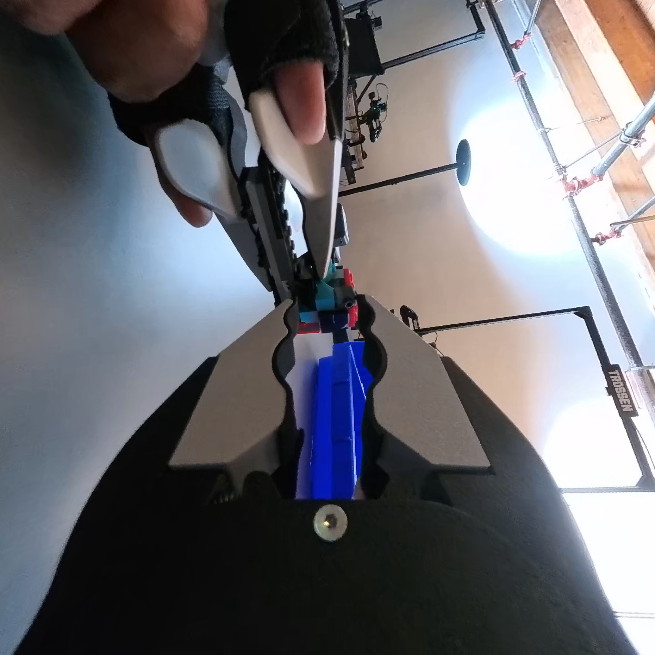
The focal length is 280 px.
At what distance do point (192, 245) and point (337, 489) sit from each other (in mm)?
262

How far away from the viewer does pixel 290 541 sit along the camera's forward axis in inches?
1.89

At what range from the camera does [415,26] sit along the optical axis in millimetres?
3693

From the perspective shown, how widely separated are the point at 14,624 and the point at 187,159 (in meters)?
0.152

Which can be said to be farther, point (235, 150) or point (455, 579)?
point (235, 150)

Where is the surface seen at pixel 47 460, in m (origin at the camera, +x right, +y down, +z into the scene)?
(-0.087, 0.042, 0.089)

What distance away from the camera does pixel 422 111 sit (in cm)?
340.1

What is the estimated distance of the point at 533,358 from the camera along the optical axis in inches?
97.91

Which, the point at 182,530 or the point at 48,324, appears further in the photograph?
the point at 48,324

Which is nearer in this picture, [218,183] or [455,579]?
[455,579]

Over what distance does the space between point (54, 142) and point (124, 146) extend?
0.118 ft

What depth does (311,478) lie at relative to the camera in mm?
319

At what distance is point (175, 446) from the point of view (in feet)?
0.218

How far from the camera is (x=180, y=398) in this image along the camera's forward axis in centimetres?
7.9

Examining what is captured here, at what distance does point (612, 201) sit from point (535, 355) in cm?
159.9

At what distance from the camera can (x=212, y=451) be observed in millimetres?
66

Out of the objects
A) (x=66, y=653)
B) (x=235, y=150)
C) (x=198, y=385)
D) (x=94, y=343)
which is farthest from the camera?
(x=235, y=150)

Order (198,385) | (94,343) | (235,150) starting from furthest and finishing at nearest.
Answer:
(235,150)
(94,343)
(198,385)

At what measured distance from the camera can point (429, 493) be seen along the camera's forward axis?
6.4 centimetres

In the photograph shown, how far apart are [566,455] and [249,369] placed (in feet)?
10.131

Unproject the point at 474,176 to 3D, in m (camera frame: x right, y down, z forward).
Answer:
(1.588, -1.619, 3.057)

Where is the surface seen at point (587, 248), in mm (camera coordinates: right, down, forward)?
(2226, -673, 2405)

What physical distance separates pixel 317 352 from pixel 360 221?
3108 mm
